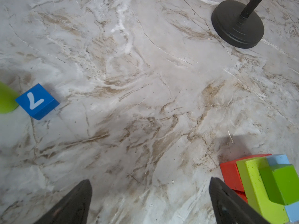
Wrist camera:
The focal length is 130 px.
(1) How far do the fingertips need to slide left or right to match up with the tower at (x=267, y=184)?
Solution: Probably 12.1 centimeters right.
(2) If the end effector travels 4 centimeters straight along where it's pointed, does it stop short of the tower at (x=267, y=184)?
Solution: No
